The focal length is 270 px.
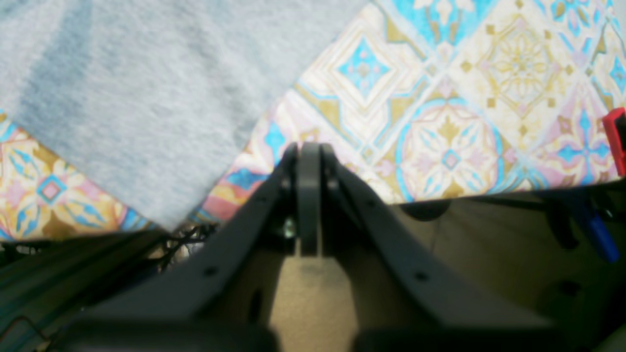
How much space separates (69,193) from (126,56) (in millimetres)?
85

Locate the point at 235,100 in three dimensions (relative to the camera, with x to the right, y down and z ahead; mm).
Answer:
(-48, -47, 167)

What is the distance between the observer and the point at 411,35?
187 millimetres

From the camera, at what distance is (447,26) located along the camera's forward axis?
0.191 metres

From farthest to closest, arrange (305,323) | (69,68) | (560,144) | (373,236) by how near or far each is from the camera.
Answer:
(305,323)
(560,144)
(69,68)
(373,236)

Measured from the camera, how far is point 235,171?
168 millimetres

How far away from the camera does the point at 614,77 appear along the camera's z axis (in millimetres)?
222

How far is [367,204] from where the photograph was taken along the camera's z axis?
0.083 m

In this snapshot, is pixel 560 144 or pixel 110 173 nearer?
pixel 110 173

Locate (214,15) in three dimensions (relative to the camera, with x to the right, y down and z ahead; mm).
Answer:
(-60, -98, 163)

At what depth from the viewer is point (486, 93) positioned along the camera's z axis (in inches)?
7.82

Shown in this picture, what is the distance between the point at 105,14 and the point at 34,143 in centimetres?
8.3

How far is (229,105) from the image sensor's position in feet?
0.544

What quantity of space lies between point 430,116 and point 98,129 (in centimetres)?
21.1

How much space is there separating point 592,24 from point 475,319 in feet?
0.993

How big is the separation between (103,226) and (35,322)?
18.0 cm

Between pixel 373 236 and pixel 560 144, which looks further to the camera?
pixel 560 144

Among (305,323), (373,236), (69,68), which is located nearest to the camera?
(373,236)

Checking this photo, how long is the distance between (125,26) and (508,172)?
27.4 centimetres

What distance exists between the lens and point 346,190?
0.298ft

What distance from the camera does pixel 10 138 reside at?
146 millimetres

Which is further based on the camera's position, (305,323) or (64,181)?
(305,323)

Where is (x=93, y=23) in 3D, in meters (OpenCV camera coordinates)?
(-0.125, -0.087, 0.150)
